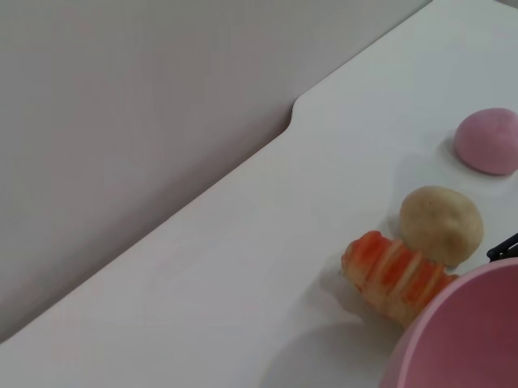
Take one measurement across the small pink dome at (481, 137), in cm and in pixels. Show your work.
True span ≈ 5.9 cm
Endpoints: (481, 110), (481, 173)
Apparent span = 173 − 110 = 63 px
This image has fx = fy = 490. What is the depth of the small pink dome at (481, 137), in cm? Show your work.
Depth = focal length × true span / apparent span = 490 × 5.9 / 63 = 45.9 cm
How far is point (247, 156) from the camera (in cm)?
51.5
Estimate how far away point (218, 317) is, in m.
0.355
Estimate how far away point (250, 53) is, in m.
0.428
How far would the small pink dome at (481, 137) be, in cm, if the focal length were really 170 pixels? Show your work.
Depth = focal length × true span / apparent span = 170 × 5.9 / 63 = 15.9 cm
